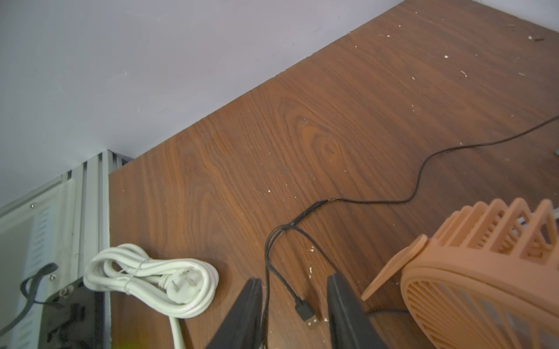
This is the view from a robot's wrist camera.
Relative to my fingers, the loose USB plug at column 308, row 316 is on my right.
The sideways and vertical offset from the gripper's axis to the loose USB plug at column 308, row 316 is 23 mm right and 112 mm down.
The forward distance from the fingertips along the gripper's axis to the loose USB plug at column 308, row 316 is 52 mm.
